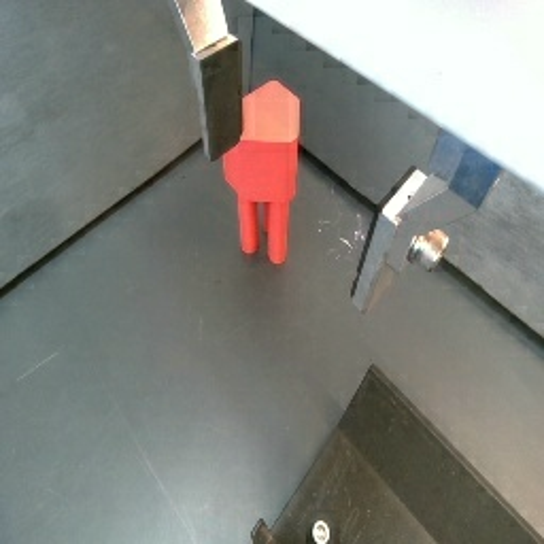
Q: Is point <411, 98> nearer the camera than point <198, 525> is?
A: Yep.
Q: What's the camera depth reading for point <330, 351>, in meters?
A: 0.256
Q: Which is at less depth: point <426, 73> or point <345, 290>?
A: point <426, 73>
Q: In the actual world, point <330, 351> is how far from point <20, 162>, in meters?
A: 0.281
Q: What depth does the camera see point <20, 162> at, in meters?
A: 0.276
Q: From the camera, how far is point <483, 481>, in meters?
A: 0.180
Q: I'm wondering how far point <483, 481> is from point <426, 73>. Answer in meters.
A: 0.181
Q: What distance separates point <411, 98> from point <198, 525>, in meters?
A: 0.208
